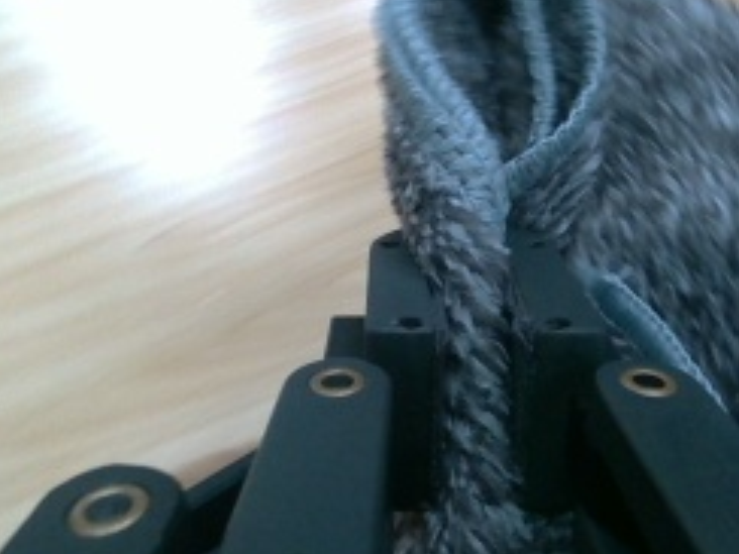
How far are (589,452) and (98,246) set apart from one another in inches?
9.11

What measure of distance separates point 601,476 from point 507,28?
0.097 m

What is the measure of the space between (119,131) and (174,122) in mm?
24

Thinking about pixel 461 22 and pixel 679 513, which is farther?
pixel 461 22

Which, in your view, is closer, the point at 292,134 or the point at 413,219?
the point at 413,219

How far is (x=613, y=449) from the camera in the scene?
6.8 cm

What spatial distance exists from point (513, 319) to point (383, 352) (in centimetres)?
2.0

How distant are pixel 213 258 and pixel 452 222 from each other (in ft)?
0.592

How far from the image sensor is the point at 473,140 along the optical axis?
0.345 ft

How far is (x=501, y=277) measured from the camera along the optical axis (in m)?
0.096

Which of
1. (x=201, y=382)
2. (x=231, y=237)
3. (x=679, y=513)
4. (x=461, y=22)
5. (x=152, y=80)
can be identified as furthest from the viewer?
(x=152, y=80)

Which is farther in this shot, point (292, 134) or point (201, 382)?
point (292, 134)

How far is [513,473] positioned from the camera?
3.43 inches

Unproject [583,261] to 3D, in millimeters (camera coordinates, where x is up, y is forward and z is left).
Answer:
(3, 132, -44)

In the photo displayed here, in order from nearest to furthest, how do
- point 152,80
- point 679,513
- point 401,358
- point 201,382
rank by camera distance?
point 679,513 → point 401,358 → point 201,382 → point 152,80

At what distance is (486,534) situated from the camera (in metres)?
0.086

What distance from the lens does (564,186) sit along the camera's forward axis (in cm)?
12.4

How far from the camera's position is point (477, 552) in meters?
0.086

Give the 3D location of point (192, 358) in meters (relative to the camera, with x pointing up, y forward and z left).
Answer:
(-0.029, 0.236, 0.062)

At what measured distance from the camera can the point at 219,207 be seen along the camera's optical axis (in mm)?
281

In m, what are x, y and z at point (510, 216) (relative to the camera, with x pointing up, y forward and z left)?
(0.011, 0.118, -0.026)

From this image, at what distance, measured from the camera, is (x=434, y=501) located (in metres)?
0.089

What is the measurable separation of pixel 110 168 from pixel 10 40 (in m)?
0.110
